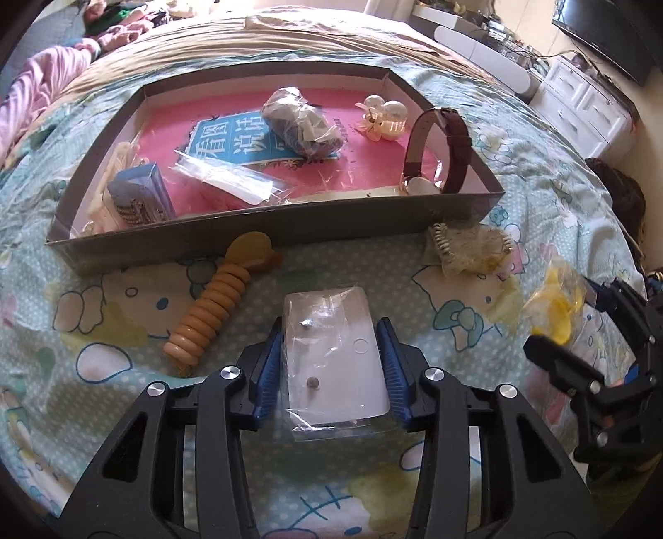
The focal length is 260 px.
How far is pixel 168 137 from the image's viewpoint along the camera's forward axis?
178mm

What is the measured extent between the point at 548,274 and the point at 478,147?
19.1 centimetres

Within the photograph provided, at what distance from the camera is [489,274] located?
0.153 meters

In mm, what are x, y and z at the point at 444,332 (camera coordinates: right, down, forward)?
(61, 37, 125)

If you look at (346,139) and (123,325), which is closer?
(123,325)

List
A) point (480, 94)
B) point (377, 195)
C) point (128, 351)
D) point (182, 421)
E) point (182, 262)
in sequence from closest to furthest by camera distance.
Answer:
1. point (182, 421)
2. point (128, 351)
3. point (182, 262)
4. point (377, 195)
5. point (480, 94)

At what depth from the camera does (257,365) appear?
8.5cm

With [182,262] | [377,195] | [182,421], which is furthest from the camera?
[377,195]

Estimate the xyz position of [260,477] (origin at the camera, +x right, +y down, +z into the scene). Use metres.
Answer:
(-0.030, 0.092, 0.078)

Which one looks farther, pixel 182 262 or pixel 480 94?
pixel 480 94

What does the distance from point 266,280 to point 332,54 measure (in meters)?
0.447

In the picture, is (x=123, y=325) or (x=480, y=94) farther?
(x=480, y=94)

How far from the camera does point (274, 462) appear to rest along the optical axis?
0.270 feet

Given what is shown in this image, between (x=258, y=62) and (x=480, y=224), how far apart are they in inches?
10.77

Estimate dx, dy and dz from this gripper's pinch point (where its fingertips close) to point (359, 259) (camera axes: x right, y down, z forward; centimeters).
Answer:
(1.7, -3.8, 1.5)

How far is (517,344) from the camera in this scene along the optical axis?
0.125 metres

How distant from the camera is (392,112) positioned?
0.182 meters

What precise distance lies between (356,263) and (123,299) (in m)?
0.137

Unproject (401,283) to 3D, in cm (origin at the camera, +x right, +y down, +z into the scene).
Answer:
(4.0, 1.1, 14.2)

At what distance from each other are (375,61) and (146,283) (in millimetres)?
462

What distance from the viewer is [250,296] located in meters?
0.124

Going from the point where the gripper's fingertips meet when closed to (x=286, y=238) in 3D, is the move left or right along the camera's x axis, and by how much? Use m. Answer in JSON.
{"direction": "left", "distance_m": 0.022}

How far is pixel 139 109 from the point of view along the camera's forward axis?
0.179 metres

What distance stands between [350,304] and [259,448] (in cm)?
8.0

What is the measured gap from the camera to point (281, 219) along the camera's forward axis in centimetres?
11.4

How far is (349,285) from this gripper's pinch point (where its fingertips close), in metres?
0.026

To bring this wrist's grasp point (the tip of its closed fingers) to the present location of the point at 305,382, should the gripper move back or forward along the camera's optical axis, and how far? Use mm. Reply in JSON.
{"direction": "back", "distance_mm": 33}
